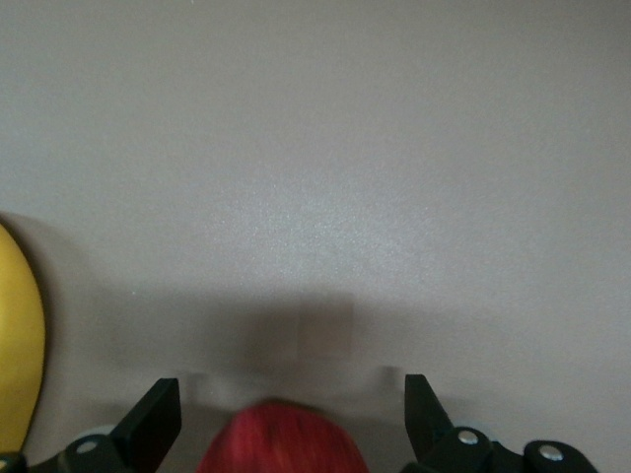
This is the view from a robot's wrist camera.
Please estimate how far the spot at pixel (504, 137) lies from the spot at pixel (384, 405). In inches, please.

5.2in

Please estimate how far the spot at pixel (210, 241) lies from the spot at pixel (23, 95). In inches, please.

4.3in

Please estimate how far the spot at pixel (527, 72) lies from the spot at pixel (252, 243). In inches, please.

6.0in

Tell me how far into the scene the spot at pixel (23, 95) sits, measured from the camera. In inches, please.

6.8in

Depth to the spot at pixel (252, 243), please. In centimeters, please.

17.0cm

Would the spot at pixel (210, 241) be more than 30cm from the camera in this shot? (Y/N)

N

